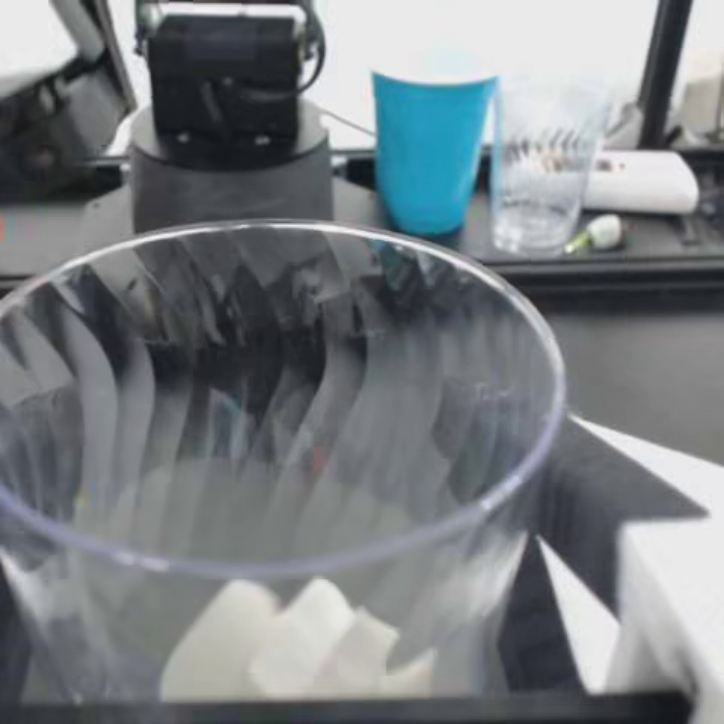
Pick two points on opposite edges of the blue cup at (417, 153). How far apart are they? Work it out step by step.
True span ≈ 6.6 cm
Edges: (377, 152), (478, 156)
Span in the image = √((478 − 377)² + (156 − 152)²) = 101 px
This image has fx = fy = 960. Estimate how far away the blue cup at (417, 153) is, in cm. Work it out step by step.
Distance = focal length × true span ÷ span in the image = 960 × 6.6 ÷ 101 = 62.7 cm
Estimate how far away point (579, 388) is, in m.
0.523
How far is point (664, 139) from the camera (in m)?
0.723
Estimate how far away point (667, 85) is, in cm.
70.2
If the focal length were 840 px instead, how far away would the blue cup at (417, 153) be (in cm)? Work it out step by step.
Distance = focal length × true span ÷ span in the image = 840 × 6.6 ÷ 101 = 54.9 cm
